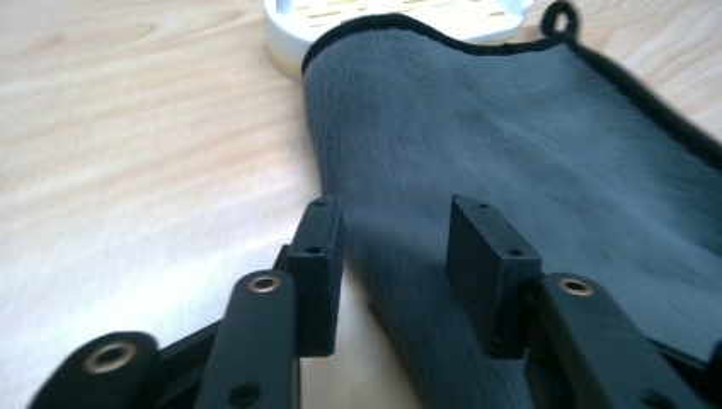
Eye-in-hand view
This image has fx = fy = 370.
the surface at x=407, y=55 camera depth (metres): 0.186
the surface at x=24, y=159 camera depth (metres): 0.142
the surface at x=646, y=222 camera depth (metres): 0.159
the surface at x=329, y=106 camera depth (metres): 0.163
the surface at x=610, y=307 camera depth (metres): 0.062
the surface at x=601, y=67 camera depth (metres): 0.219
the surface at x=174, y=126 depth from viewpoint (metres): 0.161
